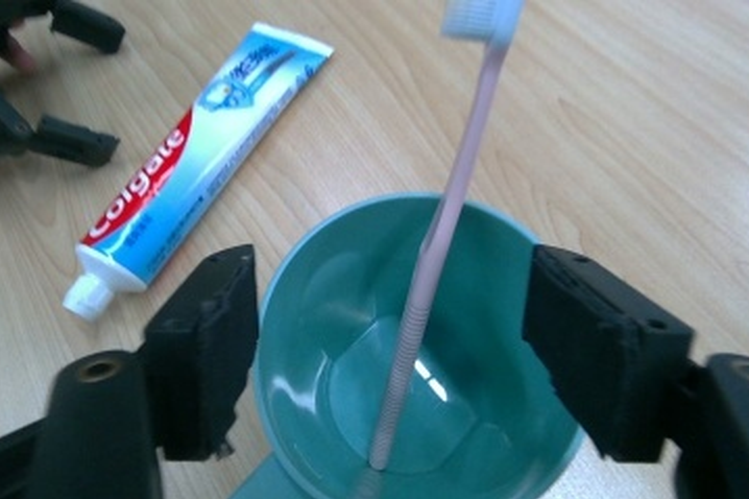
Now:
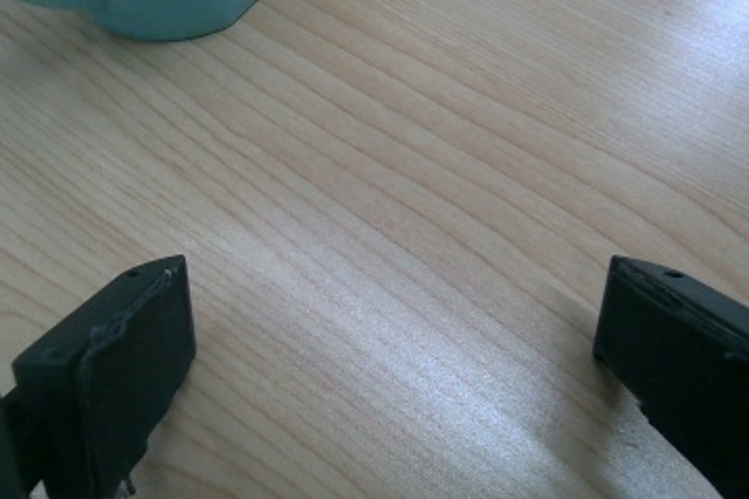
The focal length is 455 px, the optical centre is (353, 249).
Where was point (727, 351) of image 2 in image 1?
on the gripper
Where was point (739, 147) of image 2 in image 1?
out of view
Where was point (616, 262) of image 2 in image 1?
on the gripper
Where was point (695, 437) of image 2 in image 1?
on the gripper
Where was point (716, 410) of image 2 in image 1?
on the gripper
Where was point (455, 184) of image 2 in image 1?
out of view
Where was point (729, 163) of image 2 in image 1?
out of view
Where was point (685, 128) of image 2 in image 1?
out of view
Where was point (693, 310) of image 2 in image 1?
on the gripper
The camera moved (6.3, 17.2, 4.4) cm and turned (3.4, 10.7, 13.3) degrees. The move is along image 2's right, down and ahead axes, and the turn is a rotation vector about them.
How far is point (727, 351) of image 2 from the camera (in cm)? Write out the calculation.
Same point in image 1: it moves with the camera, so can't triangulate
Depth: about 6.0 cm
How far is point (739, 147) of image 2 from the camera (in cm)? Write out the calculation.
Same point in image 1: out of view, so can't triangulate
Depth: about 12.5 cm
